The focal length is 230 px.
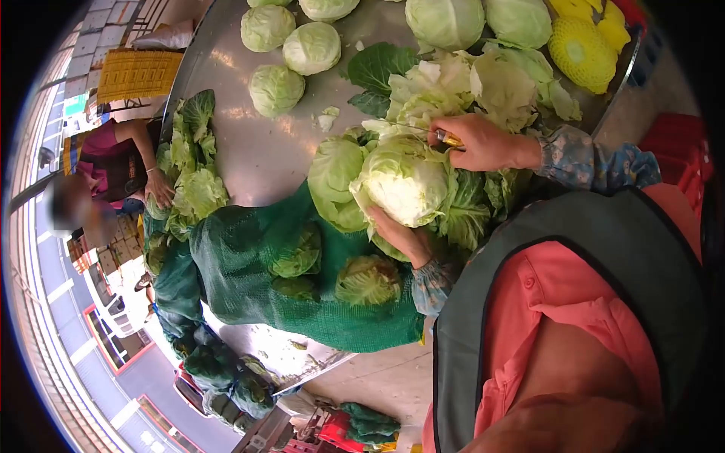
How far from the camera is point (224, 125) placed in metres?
0.627

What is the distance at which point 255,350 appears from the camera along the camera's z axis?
3.512ft

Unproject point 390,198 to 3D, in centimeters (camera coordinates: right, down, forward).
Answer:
(4.1, -5.2, 36.4)

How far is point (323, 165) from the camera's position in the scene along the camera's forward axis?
431 millimetres

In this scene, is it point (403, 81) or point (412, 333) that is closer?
point (403, 81)

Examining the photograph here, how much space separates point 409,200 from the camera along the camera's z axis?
34.4 centimetres

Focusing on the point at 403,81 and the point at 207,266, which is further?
the point at 207,266

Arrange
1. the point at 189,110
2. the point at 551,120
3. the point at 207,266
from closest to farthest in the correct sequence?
the point at 551,120 < the point at 207,266 < the point at 189,110

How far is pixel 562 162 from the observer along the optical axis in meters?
0.200

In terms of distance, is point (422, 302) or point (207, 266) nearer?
point (422, 302)

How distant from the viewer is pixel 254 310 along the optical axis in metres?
0.469

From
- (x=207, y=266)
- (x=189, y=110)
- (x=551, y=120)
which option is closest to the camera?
(x=551, y=120)

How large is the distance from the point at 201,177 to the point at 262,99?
1.515ft

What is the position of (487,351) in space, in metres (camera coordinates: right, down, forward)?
(0.121, 0.119, 0.184)

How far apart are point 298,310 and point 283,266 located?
11.6 cm

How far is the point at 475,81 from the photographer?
23.4 centimetres

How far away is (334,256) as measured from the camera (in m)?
0.635

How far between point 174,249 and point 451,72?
45.99 inches

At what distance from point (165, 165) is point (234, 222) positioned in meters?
0.856

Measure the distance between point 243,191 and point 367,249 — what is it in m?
0.452

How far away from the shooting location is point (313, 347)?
842 millimetres

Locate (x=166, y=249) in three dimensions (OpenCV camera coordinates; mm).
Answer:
(-895, 84, 767)

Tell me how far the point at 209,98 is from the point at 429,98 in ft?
2.498
